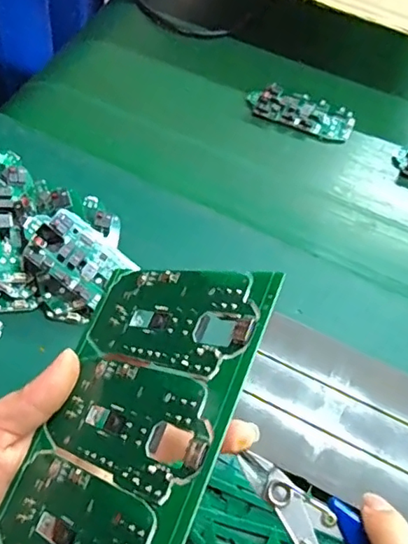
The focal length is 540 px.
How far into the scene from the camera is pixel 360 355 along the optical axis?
1.277 ft

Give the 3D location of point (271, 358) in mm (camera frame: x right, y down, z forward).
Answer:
(44, 59, 373)

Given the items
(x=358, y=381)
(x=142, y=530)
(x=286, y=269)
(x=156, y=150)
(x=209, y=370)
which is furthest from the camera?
(x=156, y=150)

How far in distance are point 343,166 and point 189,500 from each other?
0.380 m

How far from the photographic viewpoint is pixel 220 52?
568 millimetres

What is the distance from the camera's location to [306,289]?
1.372ft

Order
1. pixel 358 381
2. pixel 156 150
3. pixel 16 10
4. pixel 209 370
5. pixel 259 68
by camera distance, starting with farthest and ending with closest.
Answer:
pixel 16 10
pixel 259 68
pixel 156 150
pixel 358 381
pixel 209 370

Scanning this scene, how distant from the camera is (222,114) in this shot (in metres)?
0.520

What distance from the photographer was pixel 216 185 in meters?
0.476

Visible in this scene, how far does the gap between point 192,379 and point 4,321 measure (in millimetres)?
211

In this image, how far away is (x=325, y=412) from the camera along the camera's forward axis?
36.2cm

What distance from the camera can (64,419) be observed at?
0.807 feet

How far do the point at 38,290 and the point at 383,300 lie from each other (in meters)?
0.259

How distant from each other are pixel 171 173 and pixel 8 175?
0.479ft

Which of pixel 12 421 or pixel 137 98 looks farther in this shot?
pixel 137 98

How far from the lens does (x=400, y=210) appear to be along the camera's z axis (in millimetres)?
481

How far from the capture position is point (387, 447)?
0.355m

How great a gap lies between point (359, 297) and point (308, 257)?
0.048m

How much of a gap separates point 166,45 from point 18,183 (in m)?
0.257

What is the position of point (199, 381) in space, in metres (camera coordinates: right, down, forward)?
(-0.002, 0.042, 0.209)

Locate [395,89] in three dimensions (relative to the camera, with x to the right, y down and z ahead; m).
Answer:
(0.186, -0.180, 0.568)

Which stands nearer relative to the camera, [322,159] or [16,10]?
[322,159]

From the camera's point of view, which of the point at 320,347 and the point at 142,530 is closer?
the point at 142,530
